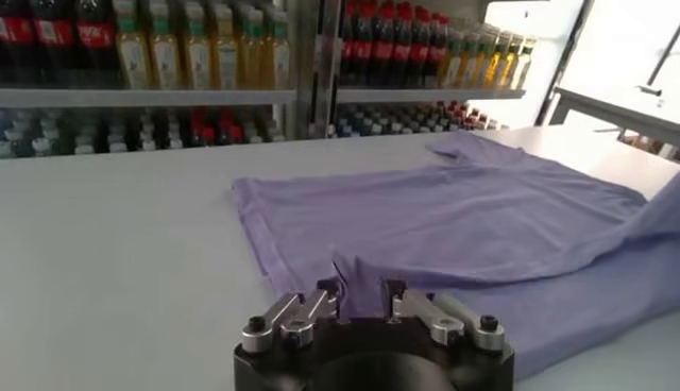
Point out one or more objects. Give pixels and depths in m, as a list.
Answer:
- T-shirt [457,224]: 0.392 m

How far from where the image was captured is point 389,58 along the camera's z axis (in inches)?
43.87

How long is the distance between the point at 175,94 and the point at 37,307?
74.3 centimetres

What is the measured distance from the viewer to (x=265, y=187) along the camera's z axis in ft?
1.316

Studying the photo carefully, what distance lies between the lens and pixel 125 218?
0.328 metres

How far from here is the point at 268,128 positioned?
1.138 m

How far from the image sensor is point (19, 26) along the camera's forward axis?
2.327 feet

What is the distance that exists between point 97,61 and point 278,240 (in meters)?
0.772

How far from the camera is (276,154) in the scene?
48.0cm

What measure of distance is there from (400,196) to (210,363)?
0.927ft

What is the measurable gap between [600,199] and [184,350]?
0.553 m

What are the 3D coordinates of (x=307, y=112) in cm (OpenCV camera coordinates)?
(-9.1, -24.9, 98.1)

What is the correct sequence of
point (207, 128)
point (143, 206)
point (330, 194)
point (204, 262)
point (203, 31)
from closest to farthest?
point (204, 262) < point (143, 206) < point (330, 194) < point (203, 31) < point (207, 128)

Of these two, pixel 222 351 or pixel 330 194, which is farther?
pixel 330 194

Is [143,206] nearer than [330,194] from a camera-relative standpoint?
Yes

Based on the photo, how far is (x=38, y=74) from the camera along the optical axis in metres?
0.766

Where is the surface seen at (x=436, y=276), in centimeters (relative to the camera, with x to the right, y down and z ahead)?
(8.3, 6.5, 30.3)

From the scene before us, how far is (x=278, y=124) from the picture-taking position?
3.832 ft
